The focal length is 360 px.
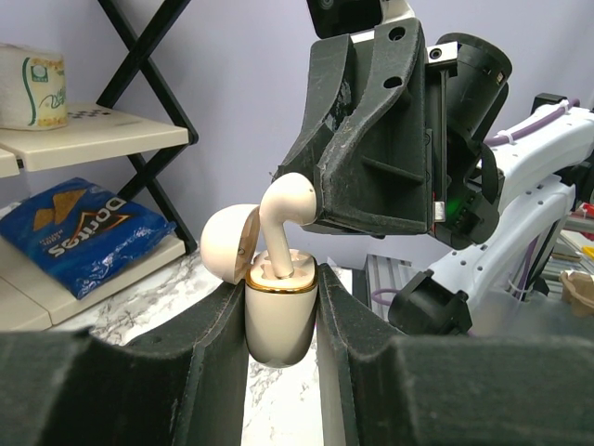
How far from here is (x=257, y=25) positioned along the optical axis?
0.59m

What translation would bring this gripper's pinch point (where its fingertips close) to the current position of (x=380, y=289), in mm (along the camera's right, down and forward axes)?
(150, 92, 499)

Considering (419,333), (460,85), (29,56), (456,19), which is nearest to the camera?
(460,85)

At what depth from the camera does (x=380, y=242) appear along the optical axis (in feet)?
2.41

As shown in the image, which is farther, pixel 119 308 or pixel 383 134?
pixel 119 308

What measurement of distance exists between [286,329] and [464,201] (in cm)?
23.6

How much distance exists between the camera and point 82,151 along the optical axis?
427 mm

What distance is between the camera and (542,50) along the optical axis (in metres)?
0.56

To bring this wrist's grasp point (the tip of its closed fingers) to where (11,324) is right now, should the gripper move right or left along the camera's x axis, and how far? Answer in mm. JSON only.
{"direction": "left", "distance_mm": 341}

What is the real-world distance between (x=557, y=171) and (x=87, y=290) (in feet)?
2.02

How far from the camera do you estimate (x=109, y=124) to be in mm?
537

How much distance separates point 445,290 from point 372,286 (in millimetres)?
265

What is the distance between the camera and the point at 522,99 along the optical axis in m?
0.59

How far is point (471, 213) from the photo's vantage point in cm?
27.9

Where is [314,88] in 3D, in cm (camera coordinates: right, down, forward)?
(0.7, -6.6, 17.2)

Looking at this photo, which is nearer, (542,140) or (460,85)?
(460,85)

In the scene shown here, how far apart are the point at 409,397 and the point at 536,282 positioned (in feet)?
2.70

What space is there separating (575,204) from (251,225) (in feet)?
1.56

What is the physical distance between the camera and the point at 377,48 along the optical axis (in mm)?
170

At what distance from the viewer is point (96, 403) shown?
0.03 metres

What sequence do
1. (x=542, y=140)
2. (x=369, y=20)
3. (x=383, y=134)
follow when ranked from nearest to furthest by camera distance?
(x=383, y=134)
(x=369, y=20)
(x=542, y=140)

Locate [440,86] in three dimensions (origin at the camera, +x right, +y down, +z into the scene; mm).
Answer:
(71, -71, 182)

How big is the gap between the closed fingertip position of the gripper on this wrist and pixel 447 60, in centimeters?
13.2

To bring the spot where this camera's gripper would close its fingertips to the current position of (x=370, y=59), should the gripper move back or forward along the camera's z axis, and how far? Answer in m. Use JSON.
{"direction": "forward", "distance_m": 0.031}

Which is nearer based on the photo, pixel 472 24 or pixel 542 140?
pixel 542 140

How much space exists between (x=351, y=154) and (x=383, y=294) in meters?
0.56

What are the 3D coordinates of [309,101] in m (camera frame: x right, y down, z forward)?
(0.005, -0.058, 0.168)
